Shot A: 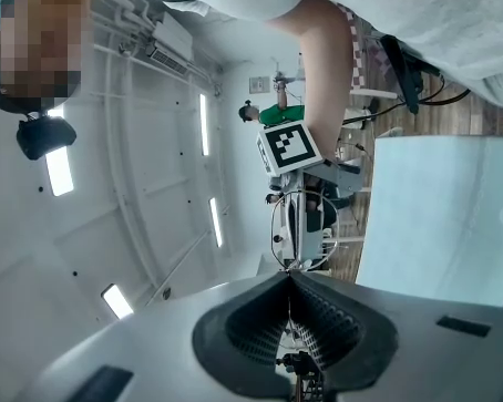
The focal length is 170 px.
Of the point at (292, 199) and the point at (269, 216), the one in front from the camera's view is the point at (292, 199).
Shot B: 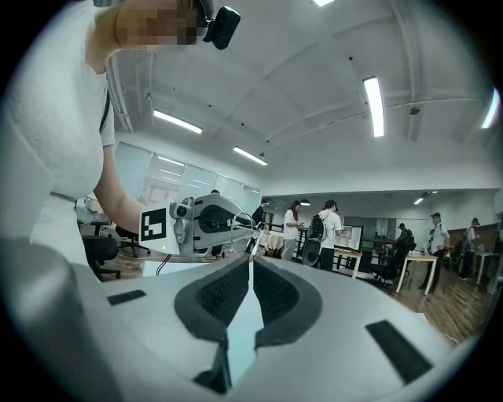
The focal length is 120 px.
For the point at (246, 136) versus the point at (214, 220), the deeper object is the point at (246, 136).
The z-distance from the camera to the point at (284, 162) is 4.49 metres.
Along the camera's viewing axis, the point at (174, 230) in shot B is 0.18 metres out.
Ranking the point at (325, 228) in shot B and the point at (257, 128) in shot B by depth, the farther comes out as the point at (257, 128) in shot B.
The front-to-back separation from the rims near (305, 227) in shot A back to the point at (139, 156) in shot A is 2.57 metres.
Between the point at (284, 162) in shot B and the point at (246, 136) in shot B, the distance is 1.82 metres.
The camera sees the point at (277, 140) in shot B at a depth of 3.59 metres.
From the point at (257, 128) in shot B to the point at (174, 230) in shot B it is 3.85 metres.
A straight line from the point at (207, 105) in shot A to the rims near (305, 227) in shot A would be 4.81 metres long.
